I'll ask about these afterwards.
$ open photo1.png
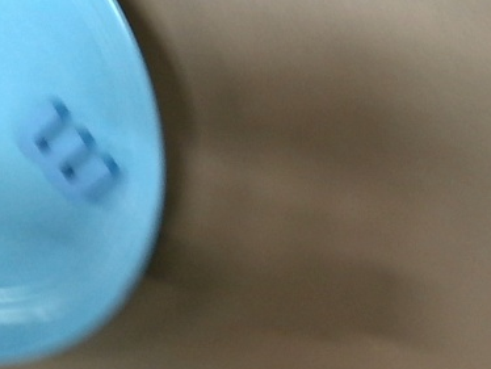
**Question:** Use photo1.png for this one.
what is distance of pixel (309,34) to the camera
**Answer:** about 178 mm

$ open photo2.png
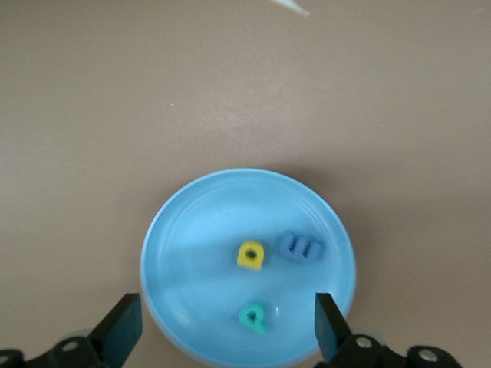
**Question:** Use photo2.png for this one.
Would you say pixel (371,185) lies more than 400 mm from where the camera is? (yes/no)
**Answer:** no

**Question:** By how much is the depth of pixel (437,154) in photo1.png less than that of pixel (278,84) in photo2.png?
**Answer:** 90 mm

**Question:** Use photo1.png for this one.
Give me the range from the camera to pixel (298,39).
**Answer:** about 179 mm

